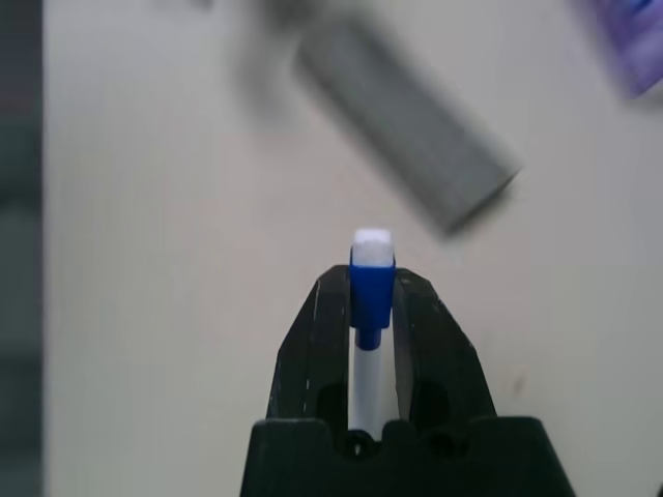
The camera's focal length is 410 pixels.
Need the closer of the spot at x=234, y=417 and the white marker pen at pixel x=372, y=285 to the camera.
The white marker pen at pixel x=372, y=285 is nearer.

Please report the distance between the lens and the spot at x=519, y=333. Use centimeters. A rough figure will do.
Depth: 23 cm.

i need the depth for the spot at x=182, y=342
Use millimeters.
Maybe 216 mm.

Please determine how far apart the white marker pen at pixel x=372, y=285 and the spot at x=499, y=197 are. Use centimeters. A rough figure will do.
Straight line: 17 cm.

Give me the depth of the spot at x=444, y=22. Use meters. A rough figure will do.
The camera is 0.30 m from the spot at x=444, y=22.

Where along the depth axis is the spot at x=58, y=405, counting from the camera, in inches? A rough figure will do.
About 8 in.

